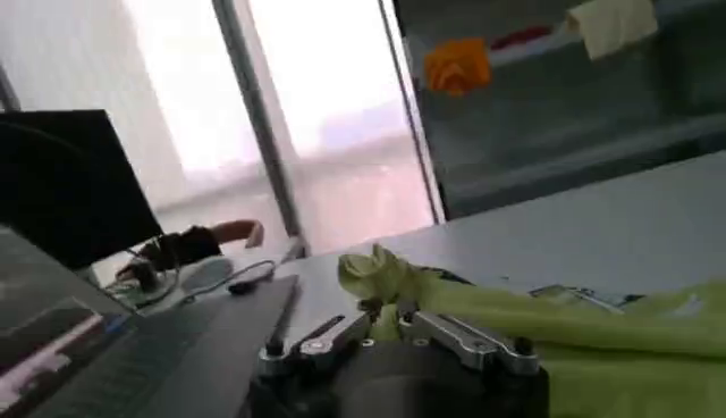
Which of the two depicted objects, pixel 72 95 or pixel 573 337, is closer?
pixel 573 337

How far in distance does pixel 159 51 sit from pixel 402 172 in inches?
50.79

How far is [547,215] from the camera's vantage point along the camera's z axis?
53.8cm

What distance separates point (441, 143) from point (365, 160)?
0.405 metres

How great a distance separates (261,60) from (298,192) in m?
0.632

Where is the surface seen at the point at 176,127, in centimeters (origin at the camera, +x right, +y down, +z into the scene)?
(-92.9, -42.4, 184.1)

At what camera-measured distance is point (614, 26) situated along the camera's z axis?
1034mm

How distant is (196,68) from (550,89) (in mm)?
1564

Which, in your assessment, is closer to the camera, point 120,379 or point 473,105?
point 120,379

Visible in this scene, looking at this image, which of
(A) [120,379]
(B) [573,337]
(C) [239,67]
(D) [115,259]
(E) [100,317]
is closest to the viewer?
(B) [573,337]

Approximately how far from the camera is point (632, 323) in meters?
0.241

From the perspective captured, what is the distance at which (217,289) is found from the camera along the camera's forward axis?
65.3 centimetres

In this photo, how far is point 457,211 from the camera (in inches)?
59.94

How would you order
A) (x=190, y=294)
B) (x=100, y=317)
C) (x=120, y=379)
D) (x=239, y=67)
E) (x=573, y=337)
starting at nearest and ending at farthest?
(x=573, y=337) < (x=120, y=379) < (x=100, y=317) < (x=190, y=294) < (x=239, y=67)

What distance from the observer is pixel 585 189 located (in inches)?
23.65

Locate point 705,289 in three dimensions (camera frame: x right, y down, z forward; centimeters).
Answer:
(25.7, 5.7, 28.0)

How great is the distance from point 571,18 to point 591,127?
53.6 centimetres

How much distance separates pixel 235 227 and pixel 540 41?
141.4 cm

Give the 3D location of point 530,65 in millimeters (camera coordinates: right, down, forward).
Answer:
(627, -559, 1405)

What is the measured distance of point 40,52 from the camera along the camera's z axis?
1.820 metres

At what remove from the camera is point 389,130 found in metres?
1.712

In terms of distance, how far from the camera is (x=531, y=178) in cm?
112.0

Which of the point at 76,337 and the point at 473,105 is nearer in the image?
the point at 76,337
